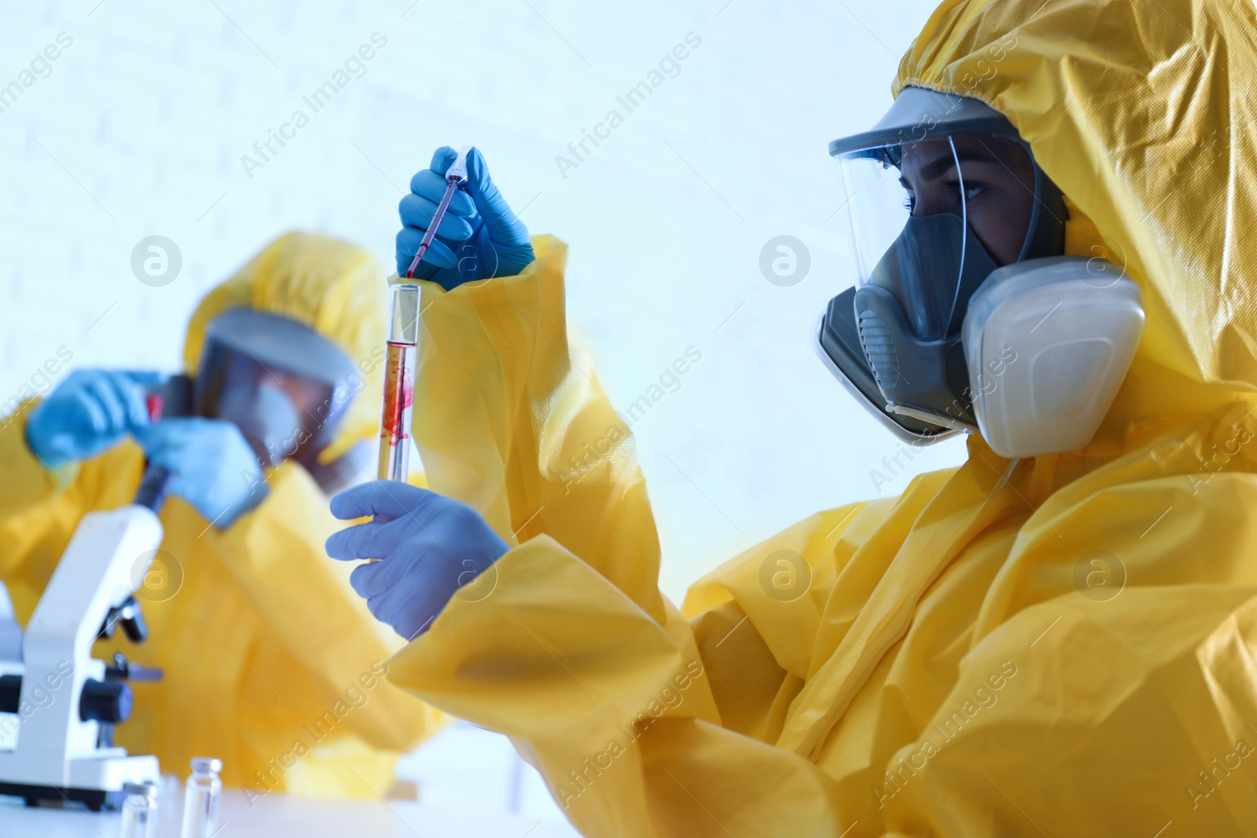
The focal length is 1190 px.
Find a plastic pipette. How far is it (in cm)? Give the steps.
Location: (450, 188)
Edges: (408, 278), (469, 146)
Size in the image = √((469 - 408)² + (278 - 146)²) = 145 px
Actual size ≈ 10.0 cm
Depth = focal length · actual size / size in the image = 1190 · 10.0 / 145 = 82.1 cm
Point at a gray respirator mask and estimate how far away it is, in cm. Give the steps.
Location: (972, 287)
Edges: (886, 113), (1053, 452)
Size in the image = √((1053 - 886)² + (452 - 113)²) = 378 px
Actual size ≈ 23.4 cm
Depth = focal length · actual size / size in the image = 1190 · 23.4 / 378 = 73.7 cm
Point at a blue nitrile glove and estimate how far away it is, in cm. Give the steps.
Location: (412, 550)
Edges: (332, 513), (490, 588)
Size in the image = √((490 - 332)² + (588 - 513)²) = 175 px
Actual size ≈ 10.6 cm
Depth = focal length · actual size / size in the image = 1190 · 10.6 / 175 = 72.1 cm
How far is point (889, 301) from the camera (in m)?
0.768
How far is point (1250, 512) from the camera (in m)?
0.628
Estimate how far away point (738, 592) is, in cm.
86.3
